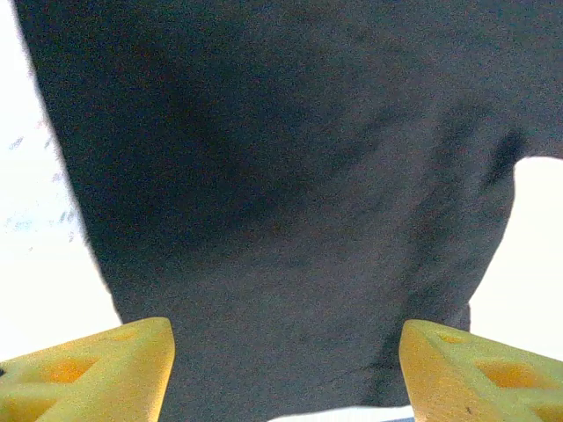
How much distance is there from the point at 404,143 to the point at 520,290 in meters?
0.130

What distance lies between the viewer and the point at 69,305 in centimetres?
12.7

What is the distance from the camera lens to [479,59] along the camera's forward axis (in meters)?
0.164

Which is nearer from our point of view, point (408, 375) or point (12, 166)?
point (408, 375)

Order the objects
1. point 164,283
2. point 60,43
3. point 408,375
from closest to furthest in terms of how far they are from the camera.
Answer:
point 408,375, point 60,43, point 164,283

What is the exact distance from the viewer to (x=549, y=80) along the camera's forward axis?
0.595 feet

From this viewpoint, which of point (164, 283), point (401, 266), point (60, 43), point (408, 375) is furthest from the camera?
point (401, 266)

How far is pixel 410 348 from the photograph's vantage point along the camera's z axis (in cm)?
8.7

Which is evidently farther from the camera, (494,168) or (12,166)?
(494,168)

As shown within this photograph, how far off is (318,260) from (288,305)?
0.97 inches

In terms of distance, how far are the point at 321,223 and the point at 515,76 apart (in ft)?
0.420

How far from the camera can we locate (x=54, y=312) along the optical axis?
12.6cm

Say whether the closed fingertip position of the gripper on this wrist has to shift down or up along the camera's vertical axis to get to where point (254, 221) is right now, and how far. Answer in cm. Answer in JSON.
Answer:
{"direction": "up", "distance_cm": 3.0}

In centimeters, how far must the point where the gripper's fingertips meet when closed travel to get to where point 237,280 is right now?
5.5

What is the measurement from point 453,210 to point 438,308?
0.054m

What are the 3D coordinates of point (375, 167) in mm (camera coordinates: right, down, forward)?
(42, -19, 153)

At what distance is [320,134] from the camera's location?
0.142 m

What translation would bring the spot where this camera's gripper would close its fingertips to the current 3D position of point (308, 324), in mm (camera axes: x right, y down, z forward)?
(11, 19, 67)

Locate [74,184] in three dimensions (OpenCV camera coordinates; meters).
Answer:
(-0.072, -0.009, 0.119)

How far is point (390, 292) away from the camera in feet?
0.562

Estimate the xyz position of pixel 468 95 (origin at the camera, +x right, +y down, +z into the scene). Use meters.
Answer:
(0.090, -0.055, 0.163)

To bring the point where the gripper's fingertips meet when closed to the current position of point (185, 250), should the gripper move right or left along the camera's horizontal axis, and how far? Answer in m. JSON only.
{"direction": "left", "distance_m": 0.039}

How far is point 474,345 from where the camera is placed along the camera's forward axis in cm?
7.3

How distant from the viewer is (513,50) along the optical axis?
0.554 ft

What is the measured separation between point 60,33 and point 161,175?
0.179 ft

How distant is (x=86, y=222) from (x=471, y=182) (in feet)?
0.570
